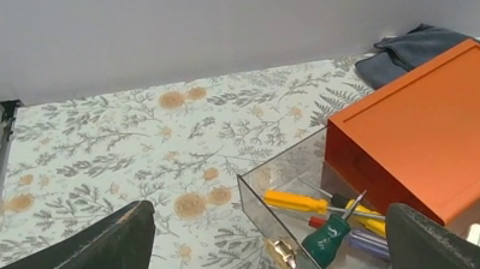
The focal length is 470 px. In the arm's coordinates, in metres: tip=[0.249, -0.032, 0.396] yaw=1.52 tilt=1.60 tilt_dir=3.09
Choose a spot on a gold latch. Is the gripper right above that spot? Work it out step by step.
Gold latch: at (280, 252)
Spot straight below the gripper: below the picture
Error right in the picture ≈ 0.008 m
Error up in the picture ≈ 0.134 m
Picture right, in the arm's axes = (cos(yaw), sin(yaw)) = (cos(1.52), sin(1.52)) = (0.051, 0.999)
Picture up, in the arm's axes = (-sin(yaw), cos(yaw)) = (-0.999, 0.051)
Move = error right * picture right + error up * picture up = 0.008 * (0.051, 0.999) + 0.134 * (-0.999, 0.051) = (-0.133, 0.015) m
Target = tip + move = (0.249, -0.032) + (-0.133, 0.015) = (0.116, -0.017) m
Length of the move = sqrt((-0.133)^2 + 0.015^2) = 0.134 m
Lined up (within 0.02 m)? 0.134 >= 0.02, so no
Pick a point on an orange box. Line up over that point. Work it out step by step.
Orange box: at (455, 142)
Spot straight below the gripper: below the picture
Error right in the picture ≈ 0.185 m
Error up in the picture ≈ 0.240 m
Picture right, in the arm's axes = (cos(yaw), sin(yaw)) = (cos(1.52), sin(1.52)) = (0.051, 0.999)
Picture up, in the arm's axes = (-sin(yaw), cos(yaw)) = (-0.999, 0.051)
Move = error right * picture right + error up * picture up = 0.185 * (0.051, 0.999) + 0.240 * (-0.999, 0.051) = (-0.230, 0.197) m
Target = tip + move = (0.249, -0.032) + (-0.230, 0.197) = (0.019, 0.165) m
Length of the move = sqrt((-0.230)^2 + 0.197^2) = 0.303 m
Lined up already (within 0.02 m)? 0.303 >= 0.02, so no
